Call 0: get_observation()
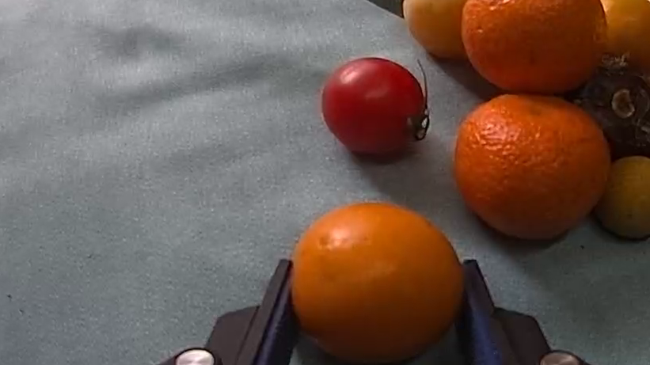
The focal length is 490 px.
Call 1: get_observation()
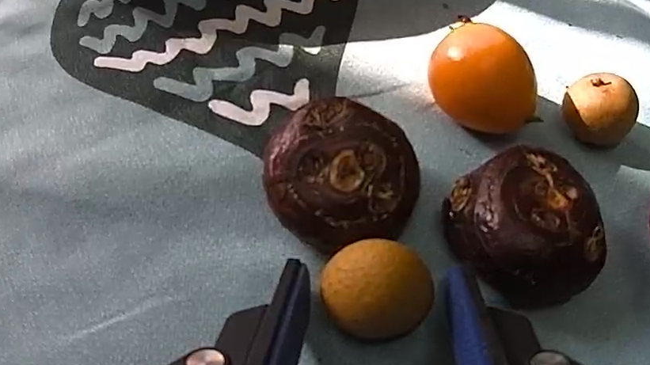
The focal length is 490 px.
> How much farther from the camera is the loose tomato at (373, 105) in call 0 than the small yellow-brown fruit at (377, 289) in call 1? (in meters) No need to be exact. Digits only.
0.03
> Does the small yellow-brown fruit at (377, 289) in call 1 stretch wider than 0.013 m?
yep
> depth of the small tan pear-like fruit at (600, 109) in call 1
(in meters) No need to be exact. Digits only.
0.16
